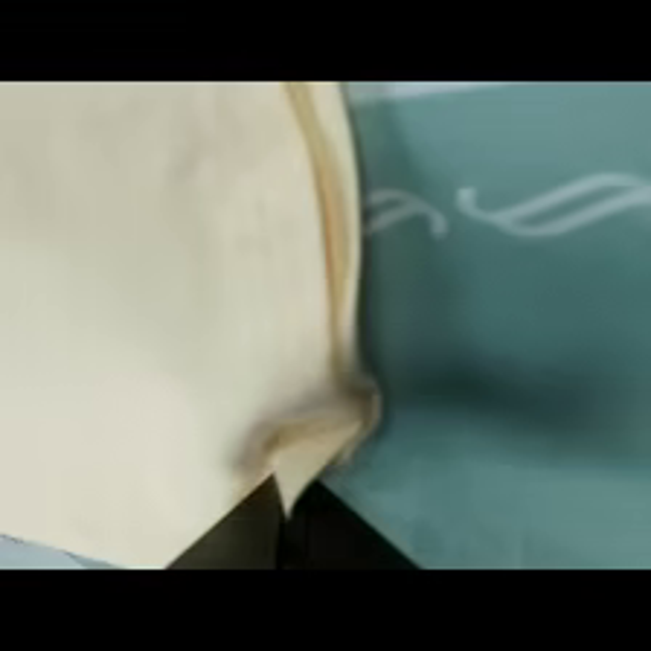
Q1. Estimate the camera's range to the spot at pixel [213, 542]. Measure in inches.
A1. 5.6 inches

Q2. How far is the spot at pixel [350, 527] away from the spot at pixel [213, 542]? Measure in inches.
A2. 1.2 inches

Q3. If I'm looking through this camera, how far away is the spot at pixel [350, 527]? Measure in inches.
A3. 5.8 inches

